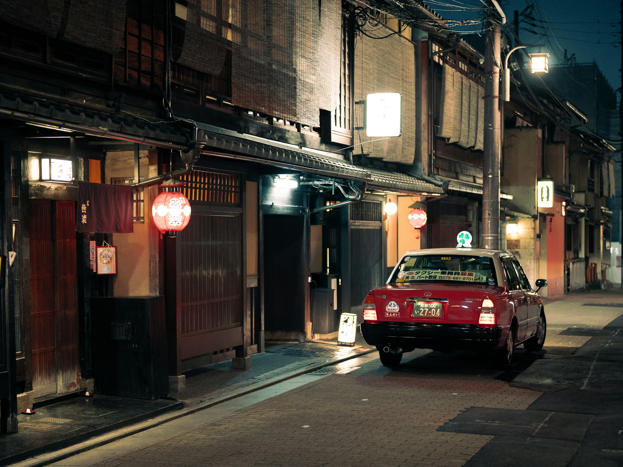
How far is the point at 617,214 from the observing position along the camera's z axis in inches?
2213

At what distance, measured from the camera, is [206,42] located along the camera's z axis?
1147 centimetres

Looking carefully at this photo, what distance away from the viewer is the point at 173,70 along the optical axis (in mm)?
11204

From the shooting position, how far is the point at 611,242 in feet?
182

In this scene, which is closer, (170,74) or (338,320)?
(170,74)

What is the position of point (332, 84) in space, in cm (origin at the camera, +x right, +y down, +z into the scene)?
(47, -340, 1610)

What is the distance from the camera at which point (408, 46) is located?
2031cm

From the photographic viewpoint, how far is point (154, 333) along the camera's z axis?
9453 mm

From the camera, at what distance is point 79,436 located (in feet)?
25.2

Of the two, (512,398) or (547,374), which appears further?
(547,374)

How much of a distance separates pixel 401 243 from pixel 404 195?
2020mm

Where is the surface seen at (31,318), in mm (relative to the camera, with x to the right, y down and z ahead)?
(-3599, 1094, 9131)

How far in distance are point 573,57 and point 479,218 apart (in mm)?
30486

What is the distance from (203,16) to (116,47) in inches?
87.3

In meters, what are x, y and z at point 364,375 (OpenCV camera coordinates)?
(0.86, 2.32, 11.55)

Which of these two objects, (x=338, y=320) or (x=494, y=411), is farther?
(x=338, y=320)

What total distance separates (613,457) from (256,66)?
29.5ft

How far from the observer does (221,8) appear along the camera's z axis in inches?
465

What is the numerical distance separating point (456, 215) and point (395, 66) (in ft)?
23.8

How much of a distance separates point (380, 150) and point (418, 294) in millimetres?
8085

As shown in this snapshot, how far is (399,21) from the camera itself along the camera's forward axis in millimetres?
20138

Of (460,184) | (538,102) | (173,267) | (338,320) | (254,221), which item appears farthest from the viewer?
(538,102)

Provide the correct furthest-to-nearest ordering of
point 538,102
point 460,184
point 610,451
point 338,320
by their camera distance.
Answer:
point 538,102, point 460,184, point 338,320, point 610,451
